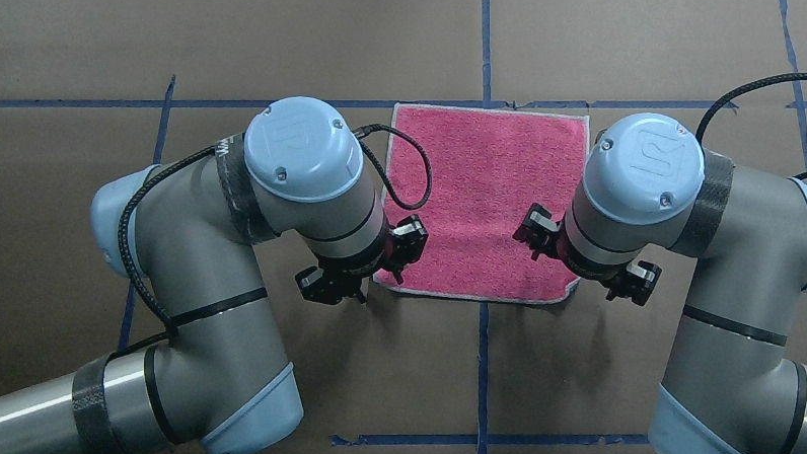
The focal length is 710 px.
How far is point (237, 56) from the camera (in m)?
0.919
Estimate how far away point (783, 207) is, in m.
0.494
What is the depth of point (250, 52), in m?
0.922
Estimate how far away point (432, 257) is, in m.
0.820
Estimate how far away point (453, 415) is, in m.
0.766
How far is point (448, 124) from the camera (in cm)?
88.4
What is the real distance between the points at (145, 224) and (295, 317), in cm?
32.3
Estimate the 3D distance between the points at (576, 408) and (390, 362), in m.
0.210
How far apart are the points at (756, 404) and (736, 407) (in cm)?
1.4
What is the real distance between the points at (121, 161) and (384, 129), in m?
0.318
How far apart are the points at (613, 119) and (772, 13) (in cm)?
26.8
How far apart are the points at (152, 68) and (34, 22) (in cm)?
18.1
